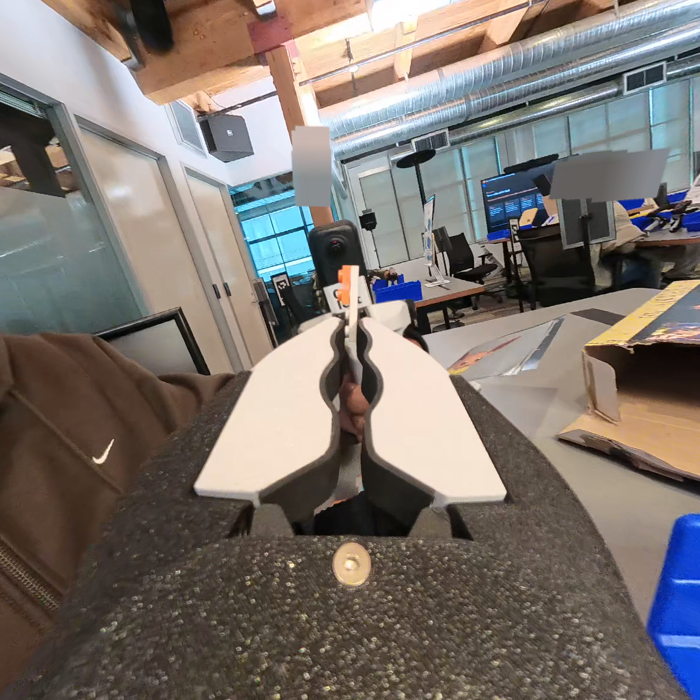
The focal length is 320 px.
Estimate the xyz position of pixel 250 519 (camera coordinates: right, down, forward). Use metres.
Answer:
(-0.019, 0.032, 0.061)

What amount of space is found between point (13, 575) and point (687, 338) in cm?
56.0

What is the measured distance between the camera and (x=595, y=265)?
77.96 inches

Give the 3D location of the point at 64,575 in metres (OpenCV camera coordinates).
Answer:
(-0.206, 0.162, 0.237)

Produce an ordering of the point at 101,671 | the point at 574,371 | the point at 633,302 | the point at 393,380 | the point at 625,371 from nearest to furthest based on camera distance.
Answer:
1. the point at 101,671
2. the point at 393,380
3. the point at 625,371
4. the point at 574,371
5. the point at 633,302

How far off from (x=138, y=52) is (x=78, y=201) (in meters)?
1.647

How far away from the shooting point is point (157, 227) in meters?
2.698

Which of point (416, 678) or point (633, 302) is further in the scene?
point (633, 302)

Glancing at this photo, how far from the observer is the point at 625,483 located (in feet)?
0.848

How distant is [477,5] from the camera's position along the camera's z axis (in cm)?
343.3

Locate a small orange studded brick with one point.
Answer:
(344, 279)

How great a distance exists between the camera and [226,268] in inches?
146.19

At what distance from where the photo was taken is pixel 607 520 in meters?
0.234

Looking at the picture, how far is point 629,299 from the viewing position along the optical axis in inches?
26.61

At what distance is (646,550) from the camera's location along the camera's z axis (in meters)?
0.209

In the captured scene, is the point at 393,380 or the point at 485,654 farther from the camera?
the point at 393,380

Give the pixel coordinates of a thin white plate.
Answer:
(354,315)

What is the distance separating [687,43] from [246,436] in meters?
7.217

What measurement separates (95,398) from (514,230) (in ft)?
9.768

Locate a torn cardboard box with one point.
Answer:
(647, 397)
